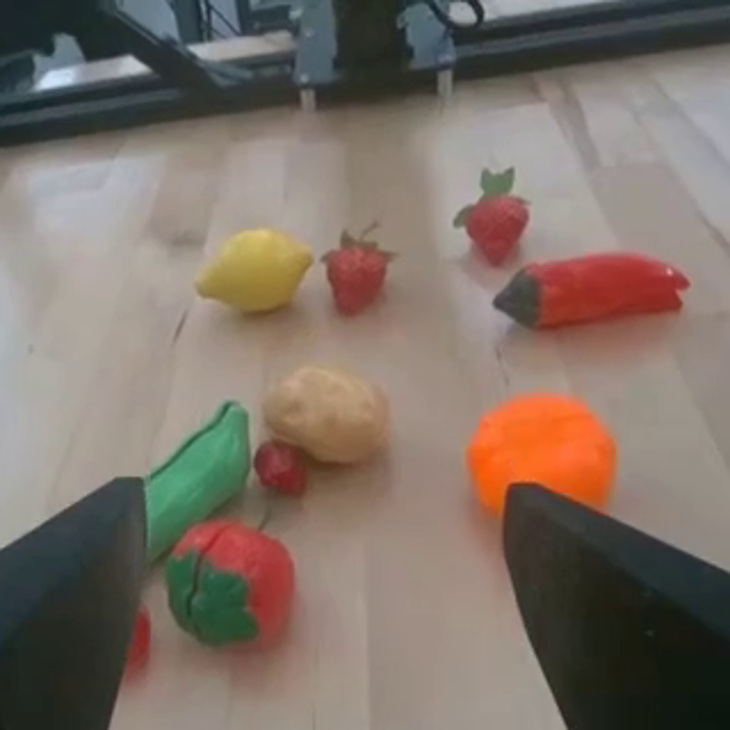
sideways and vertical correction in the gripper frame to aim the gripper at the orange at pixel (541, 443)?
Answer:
90 mm to the right and 49 mm down
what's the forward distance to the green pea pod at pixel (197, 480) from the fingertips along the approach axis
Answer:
Around 171 mm
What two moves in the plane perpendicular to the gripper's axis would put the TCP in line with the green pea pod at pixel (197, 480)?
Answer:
35 mm to the left and 76 mm down
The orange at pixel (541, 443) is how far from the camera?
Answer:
Around 261 mm
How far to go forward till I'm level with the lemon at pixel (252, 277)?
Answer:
Around 298 mm
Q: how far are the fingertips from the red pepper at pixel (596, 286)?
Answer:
Around 286 mm
